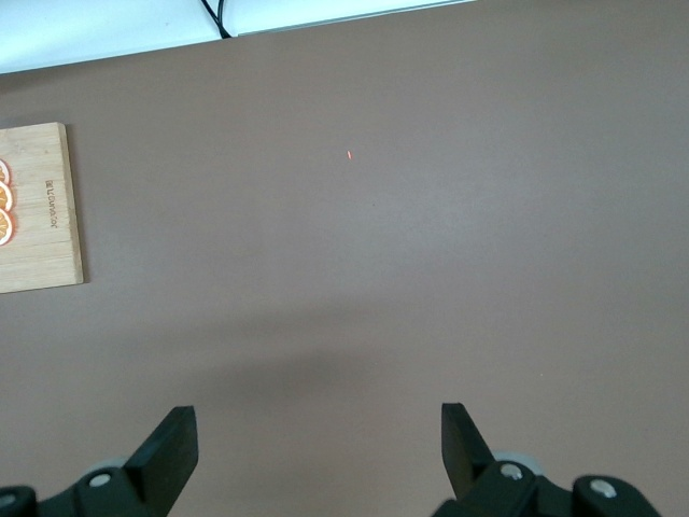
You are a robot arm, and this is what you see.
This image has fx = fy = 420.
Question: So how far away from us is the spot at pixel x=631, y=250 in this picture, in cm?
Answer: 57.4 centimetres

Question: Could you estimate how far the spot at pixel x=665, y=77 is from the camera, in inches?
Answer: 22.5 inches

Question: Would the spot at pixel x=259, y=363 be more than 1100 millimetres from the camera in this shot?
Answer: Nope

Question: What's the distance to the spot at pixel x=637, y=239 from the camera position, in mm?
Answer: 574 millimetres

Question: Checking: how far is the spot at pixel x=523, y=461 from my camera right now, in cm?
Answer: 58.2 centimetres

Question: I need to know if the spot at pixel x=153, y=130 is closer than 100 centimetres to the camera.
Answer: Yep

